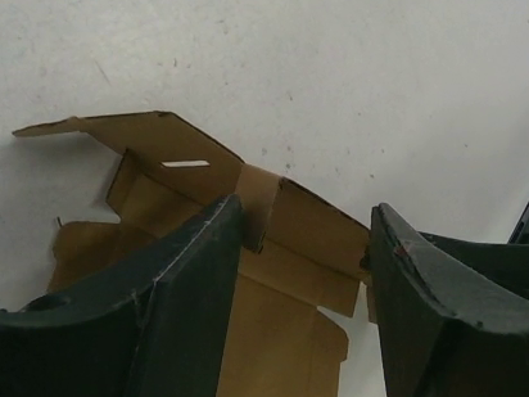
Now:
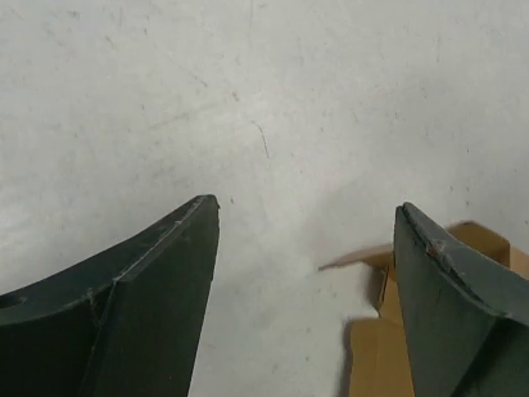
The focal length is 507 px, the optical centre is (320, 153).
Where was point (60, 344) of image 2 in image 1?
on the gripper
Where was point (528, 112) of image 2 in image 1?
[380, 38]
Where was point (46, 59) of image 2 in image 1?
out of view
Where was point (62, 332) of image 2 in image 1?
on the gripper
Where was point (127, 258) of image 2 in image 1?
on the gripper
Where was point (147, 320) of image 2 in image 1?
on the gripper
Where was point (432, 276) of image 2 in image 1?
on the gripper
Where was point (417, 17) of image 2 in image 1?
out of view
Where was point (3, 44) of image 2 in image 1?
out of view
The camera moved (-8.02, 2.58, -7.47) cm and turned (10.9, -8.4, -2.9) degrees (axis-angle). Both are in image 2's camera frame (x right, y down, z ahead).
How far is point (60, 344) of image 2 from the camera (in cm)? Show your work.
In image 1: it moves with the camera, so can't triangulate
Estimated depth ≈ 6.3 cm
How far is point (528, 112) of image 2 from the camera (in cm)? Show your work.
In image 1: (380, 38)
Lens distortion: small
Without the rotation = (380, 38) rotated by (-10.9, 8.4, 2.9) degrees = (458, 140)
Parallax in x = 458 − 528 = -70 px
Pixels from centre = 458 − 320 = 138 px
Depth = (focal length × move right − pixels from centre × move ahead) ÷ parallax = (507 × (-8.02) − 138 × (-7.47)) ÷ (-70) = (-4066.14 − (-1030.86)) ÷ (-70) = -3035.28 ÷ (-70) = 43.4 cm
